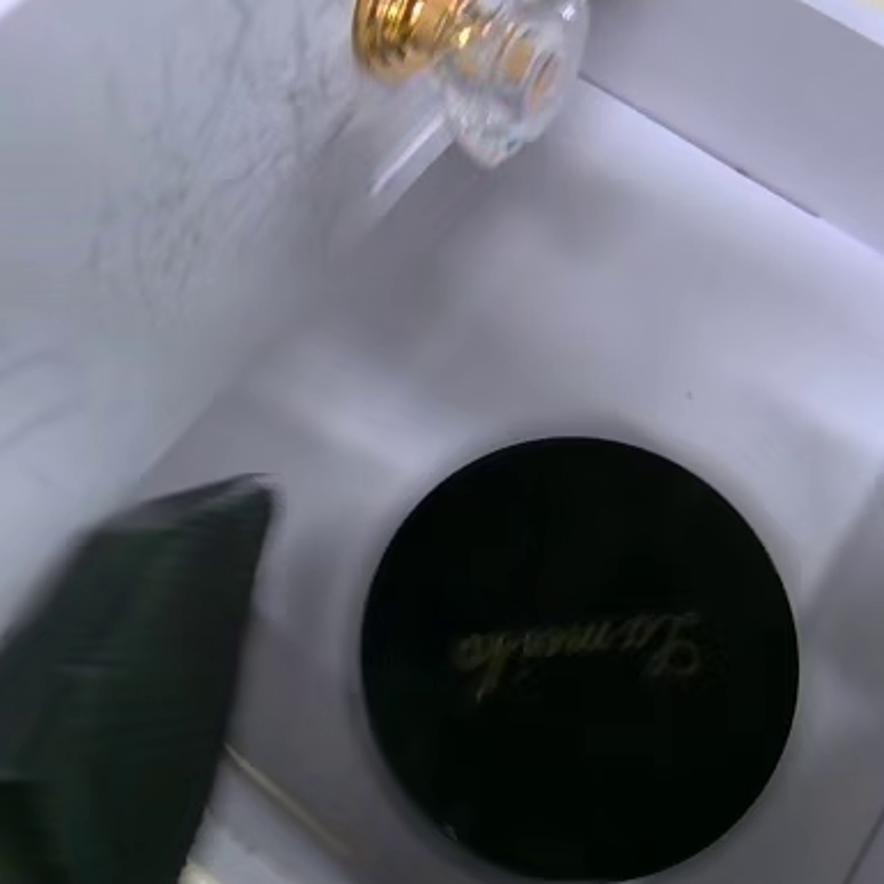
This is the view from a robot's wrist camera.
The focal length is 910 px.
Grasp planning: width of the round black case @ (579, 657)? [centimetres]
Something like 5.1 centimetres.
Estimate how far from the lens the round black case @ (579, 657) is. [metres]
0.106 metres, roughly.
